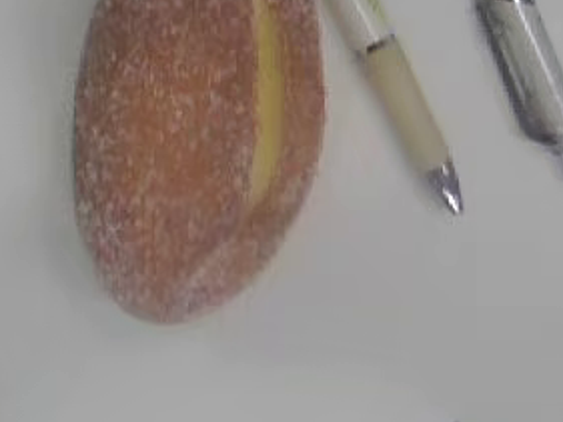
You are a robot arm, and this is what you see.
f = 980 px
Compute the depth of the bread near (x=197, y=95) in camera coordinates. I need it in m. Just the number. 0.224
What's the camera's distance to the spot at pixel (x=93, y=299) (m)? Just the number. 0.289
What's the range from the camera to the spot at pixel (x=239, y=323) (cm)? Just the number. 29.6
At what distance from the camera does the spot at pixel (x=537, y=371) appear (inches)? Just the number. 12.3
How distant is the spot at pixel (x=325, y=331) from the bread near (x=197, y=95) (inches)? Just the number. 4.1
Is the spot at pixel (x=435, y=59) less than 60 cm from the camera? yes
